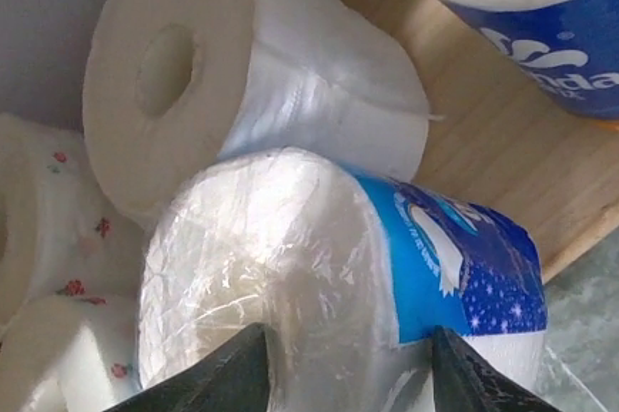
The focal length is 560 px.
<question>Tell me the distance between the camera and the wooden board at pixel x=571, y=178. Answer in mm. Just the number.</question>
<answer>214</answer>
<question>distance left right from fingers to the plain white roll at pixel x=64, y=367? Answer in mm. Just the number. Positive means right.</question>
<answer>-116</answer>
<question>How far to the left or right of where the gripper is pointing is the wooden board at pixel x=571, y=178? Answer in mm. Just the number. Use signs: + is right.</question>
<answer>73</answer>
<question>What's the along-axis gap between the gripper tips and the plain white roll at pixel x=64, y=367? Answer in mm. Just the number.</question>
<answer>22</answer>
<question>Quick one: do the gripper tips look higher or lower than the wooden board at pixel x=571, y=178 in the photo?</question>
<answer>lower</answer>
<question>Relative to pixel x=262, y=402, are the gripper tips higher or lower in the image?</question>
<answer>higher</answer>
